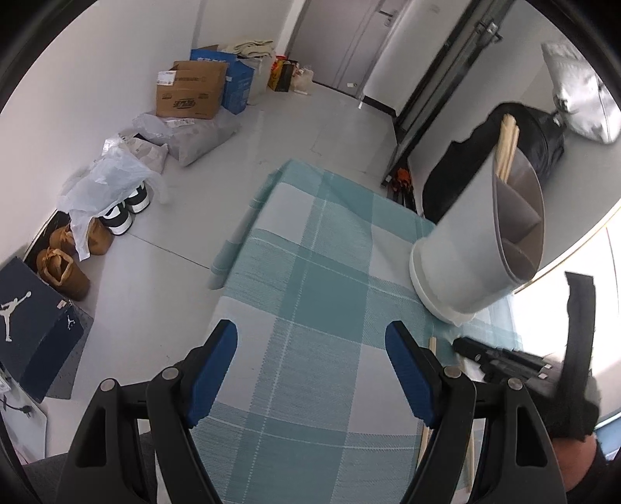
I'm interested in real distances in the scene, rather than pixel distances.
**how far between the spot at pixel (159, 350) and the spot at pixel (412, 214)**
Around 59.6 centimeters.

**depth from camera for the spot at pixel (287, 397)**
It's roughly 14.5 centimeters from the lens.

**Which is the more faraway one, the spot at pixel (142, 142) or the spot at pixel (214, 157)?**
The spot at pixel (214, 157), by depth.

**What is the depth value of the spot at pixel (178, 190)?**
70.7 centimeters or so.

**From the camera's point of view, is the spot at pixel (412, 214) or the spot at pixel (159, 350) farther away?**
The farther one is the spot at pixel (159, 350).

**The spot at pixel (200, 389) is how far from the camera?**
About 6.8 centimeters.

